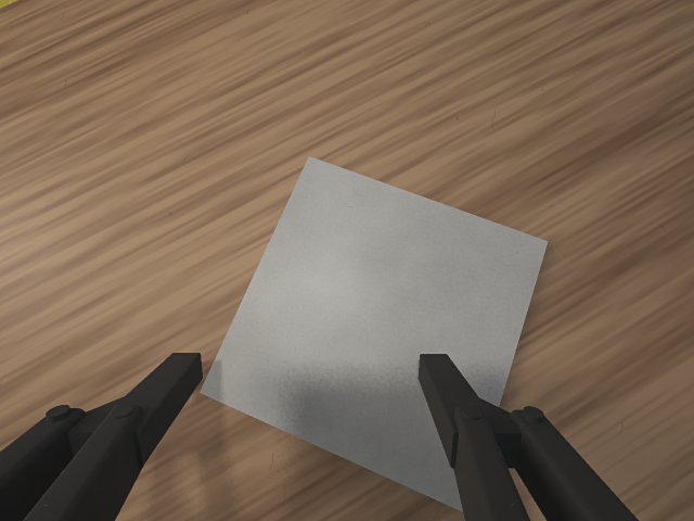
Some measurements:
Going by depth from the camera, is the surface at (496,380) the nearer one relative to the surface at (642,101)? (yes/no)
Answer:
Yes.
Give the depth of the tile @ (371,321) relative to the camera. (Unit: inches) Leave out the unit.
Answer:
6
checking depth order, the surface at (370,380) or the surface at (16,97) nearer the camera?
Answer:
surface at (370,380)
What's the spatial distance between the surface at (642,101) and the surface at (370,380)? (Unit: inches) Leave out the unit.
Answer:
7
